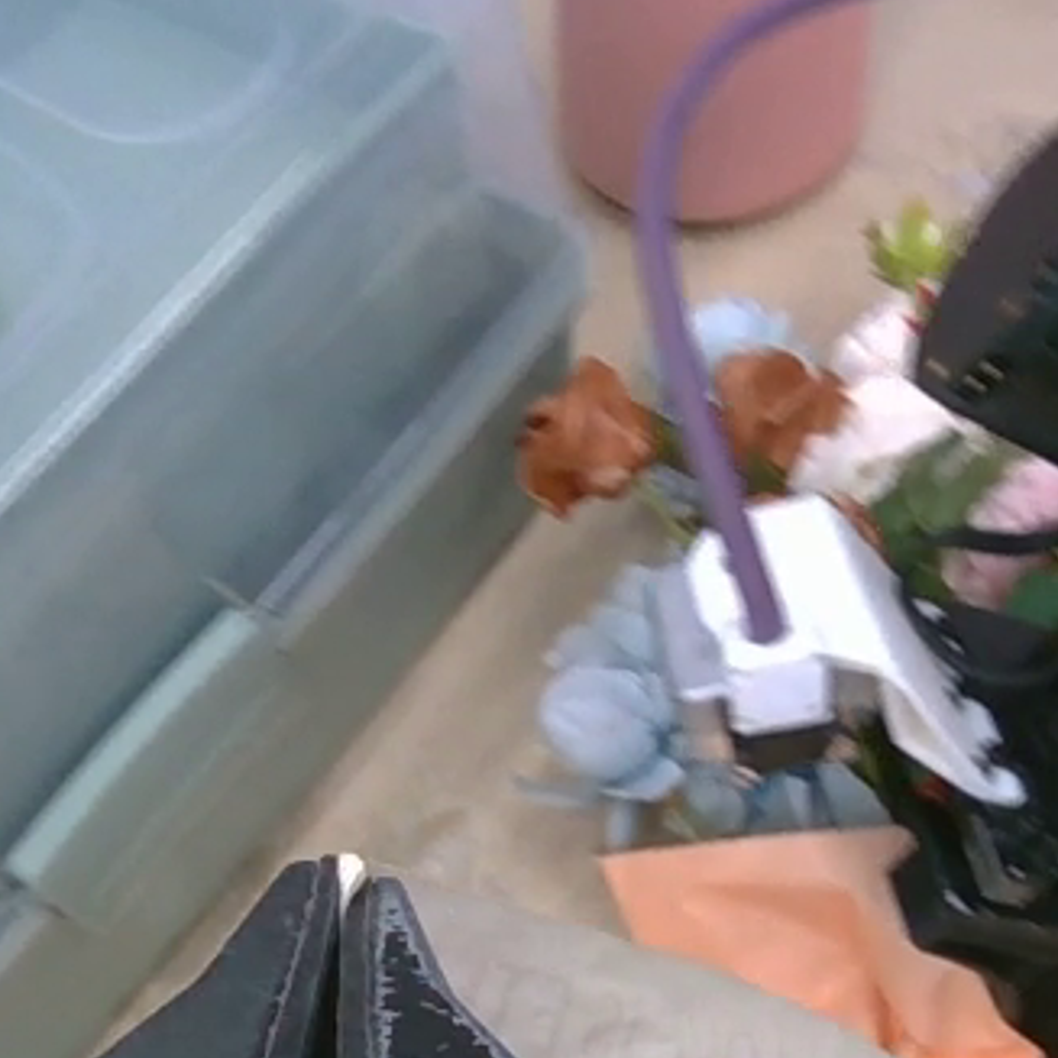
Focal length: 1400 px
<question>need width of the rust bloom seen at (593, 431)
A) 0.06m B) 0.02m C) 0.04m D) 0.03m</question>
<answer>C</answer>
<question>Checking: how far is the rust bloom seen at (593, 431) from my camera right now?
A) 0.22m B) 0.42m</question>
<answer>B</answer>
